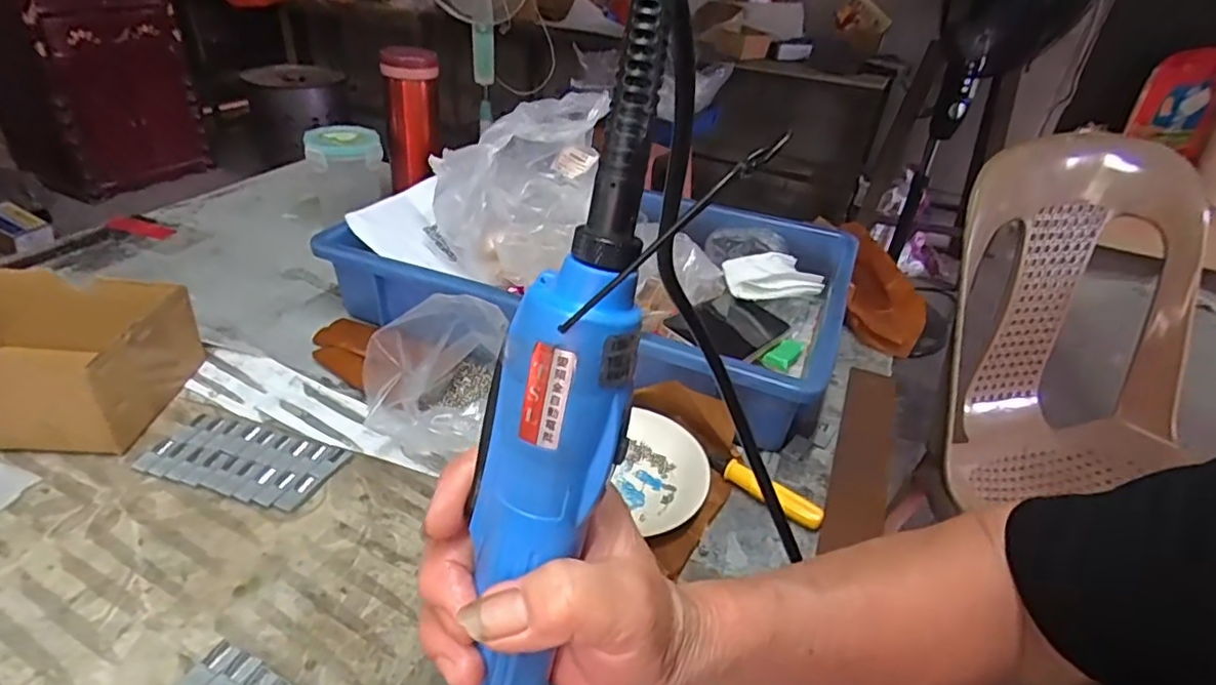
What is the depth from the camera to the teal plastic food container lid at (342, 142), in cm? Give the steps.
Edges: (302, 142), (381, 142)
Actual size across the view ~ 8.7 cm
Size in pixels = 381 - 302 = 79 px
Focal length ~ 630 px
Distance from the camera = focal length * actual size / size in pixels = 630 * 8.7 / 79 = 69.4 cm
